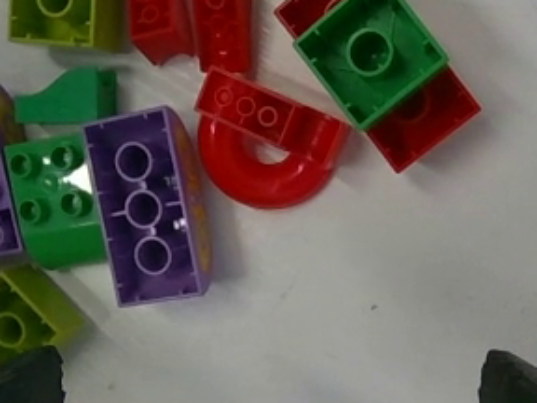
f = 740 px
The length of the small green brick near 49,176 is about 4.6 centimetres.
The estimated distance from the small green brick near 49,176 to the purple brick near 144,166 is 3.3 centimetres.
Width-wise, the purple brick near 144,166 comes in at 3.5 centimetres.
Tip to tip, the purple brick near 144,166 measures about 6.3 centimetres.
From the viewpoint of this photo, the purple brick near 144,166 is 25.2 centimetres away.
